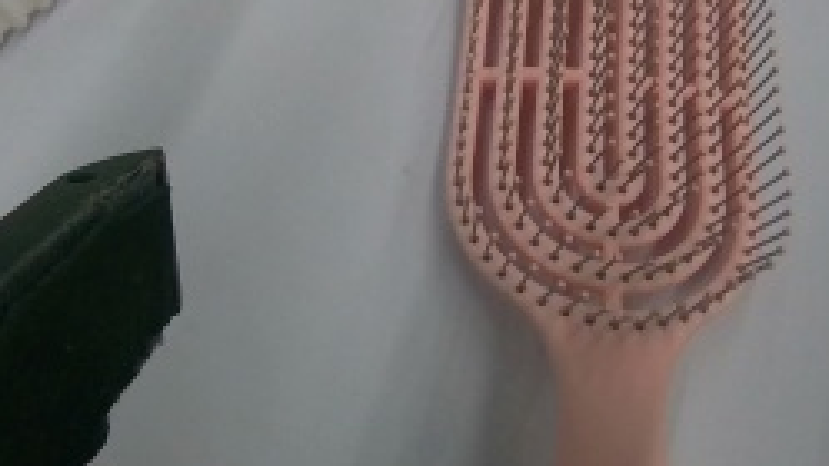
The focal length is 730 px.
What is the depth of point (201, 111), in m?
0.182
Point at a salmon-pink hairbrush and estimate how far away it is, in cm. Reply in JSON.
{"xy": [617, 154], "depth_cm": 16.3}
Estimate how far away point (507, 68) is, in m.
0.174
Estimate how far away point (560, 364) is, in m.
0.137
